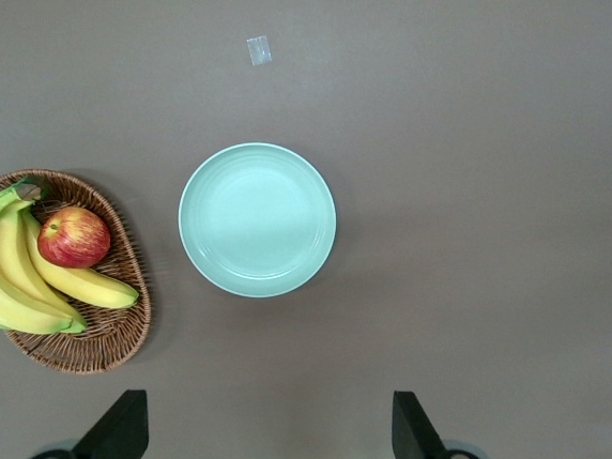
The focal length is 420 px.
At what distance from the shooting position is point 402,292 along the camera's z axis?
0.568m

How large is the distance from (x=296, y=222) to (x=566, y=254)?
1.199ft

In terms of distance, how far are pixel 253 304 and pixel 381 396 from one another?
0.234 m

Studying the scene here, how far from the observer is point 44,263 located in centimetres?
49.1

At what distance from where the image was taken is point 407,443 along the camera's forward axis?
0.421 feet

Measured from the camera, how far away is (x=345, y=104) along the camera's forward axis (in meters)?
0.516

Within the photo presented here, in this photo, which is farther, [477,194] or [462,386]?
[462,386]

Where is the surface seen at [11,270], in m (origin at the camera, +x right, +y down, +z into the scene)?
(-0.338, 0.046, 0.463)

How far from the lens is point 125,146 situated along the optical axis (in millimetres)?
520

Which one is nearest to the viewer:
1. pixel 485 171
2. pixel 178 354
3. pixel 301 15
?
pixel 301 15

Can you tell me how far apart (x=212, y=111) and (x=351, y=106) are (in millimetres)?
172

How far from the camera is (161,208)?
53.8 centimetres

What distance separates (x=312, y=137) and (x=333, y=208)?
3.63 inches

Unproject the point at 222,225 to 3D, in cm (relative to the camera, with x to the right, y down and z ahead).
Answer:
(-10.9, -0.5, 53.9)

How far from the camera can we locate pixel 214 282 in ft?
1.757

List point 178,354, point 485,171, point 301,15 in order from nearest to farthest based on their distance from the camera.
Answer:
point 301,15 < point 485,171 < point 178,354

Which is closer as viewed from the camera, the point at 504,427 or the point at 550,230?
the point at 550,230

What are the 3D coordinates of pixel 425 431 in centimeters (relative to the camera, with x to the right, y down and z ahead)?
(3.4, 5.8, 11.8)

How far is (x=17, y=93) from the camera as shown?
1.657 ft

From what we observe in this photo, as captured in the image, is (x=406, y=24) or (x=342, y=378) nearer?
(x=406, y=24)

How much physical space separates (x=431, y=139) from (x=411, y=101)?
5.4 cm

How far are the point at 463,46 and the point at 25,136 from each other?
21.74 inches

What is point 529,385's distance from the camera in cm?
60.0
